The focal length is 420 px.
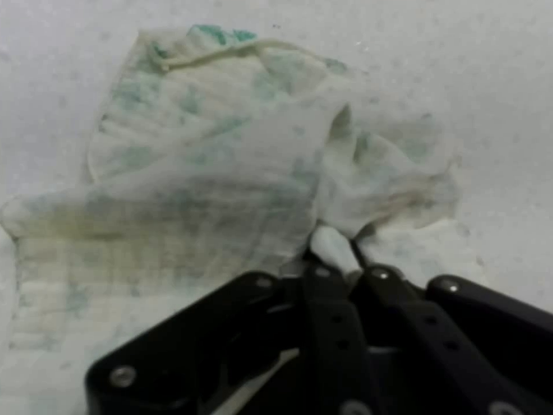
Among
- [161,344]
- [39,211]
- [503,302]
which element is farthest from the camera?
[39,211]

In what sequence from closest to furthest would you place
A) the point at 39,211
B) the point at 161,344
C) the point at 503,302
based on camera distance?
the point at 161,344
the point at 503,302
the point at 39,211

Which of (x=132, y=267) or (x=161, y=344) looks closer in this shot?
(x=161, y=344)

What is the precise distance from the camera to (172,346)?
0.09m

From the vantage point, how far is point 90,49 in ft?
0.49

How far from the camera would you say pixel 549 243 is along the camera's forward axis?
20.2 centimetres

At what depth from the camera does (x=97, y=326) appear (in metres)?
0.15

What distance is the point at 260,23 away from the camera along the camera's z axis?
162 mm

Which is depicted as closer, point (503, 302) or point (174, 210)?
point (503, 302)

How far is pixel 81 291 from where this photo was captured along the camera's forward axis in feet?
0.49

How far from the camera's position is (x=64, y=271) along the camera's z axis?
0.486ft

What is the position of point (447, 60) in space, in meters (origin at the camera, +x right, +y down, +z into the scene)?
(0.071, -0.061, 0.182)

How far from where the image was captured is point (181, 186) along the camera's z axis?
13.9 centimetres

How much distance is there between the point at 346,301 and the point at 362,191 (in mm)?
49

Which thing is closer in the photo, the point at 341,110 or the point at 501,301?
the point at 501,301

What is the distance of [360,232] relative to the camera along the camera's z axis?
0.508 feet

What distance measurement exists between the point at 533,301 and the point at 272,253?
0.13 meters

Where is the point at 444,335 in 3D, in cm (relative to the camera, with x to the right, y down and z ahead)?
(3.7, 2.8, 9.5)

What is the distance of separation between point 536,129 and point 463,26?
0.06m

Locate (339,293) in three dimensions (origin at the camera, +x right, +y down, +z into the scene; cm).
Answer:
(1.7, 2.4, 11.8)

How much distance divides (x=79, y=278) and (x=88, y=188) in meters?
0.03

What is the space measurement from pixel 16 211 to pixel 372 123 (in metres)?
0.13
